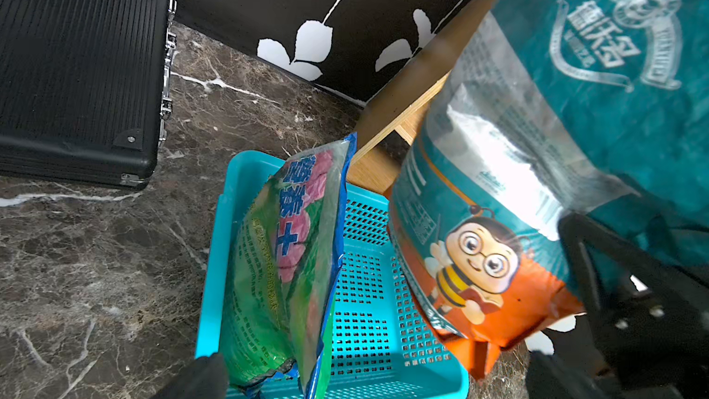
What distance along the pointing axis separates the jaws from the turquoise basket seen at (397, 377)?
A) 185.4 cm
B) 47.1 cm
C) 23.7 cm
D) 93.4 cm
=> C)
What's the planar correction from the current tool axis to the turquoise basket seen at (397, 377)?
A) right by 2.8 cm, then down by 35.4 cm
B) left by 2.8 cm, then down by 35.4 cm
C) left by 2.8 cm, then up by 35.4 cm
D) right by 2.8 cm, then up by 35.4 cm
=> A)
